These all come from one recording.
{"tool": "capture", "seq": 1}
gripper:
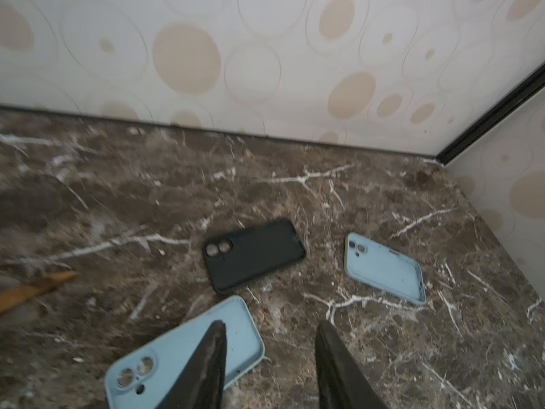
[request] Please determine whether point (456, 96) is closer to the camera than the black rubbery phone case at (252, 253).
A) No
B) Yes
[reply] A
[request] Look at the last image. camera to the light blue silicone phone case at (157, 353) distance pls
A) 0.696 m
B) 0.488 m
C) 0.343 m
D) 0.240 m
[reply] D
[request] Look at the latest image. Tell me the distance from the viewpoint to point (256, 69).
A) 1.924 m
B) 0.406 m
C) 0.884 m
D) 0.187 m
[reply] B
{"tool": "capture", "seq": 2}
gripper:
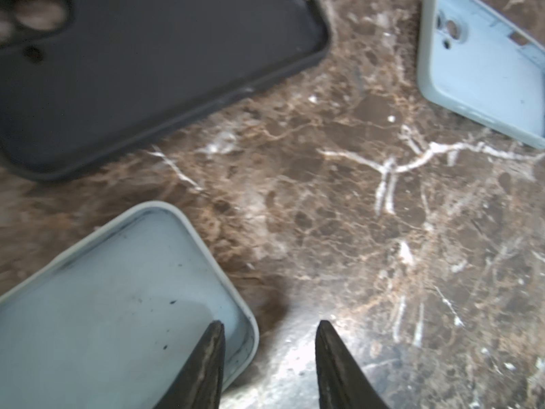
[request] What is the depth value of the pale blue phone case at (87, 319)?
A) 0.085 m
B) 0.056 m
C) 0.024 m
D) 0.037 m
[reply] A
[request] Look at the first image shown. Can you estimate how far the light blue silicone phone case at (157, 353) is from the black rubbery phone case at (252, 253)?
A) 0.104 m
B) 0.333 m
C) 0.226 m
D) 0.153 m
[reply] D
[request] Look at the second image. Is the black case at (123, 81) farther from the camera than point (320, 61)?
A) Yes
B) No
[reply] B
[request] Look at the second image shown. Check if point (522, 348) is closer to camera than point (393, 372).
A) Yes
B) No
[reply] B
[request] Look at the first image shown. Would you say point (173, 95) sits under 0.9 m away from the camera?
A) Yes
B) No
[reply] A
